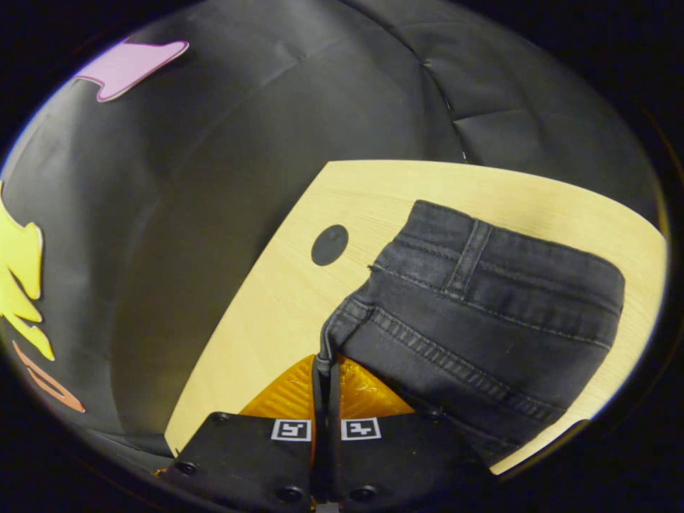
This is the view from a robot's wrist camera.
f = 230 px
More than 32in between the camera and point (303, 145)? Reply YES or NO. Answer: NO.
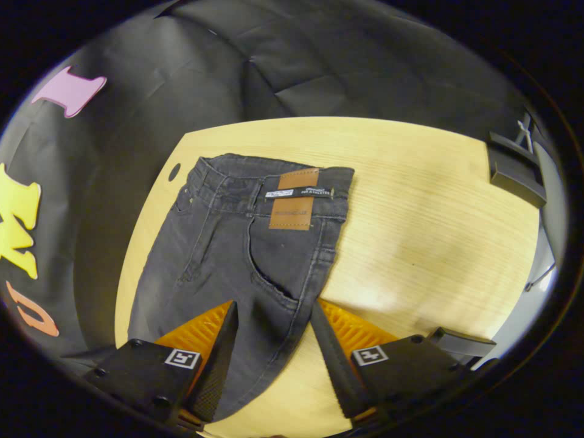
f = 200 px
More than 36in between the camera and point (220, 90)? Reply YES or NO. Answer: NO.
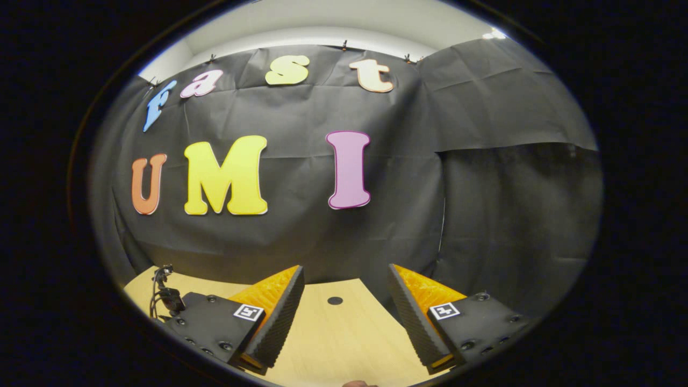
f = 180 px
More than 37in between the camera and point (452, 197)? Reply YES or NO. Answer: NO.
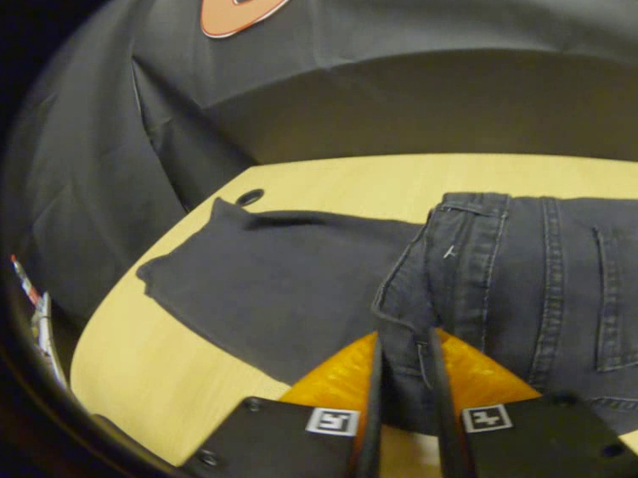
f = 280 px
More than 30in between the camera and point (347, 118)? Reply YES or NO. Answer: NO.
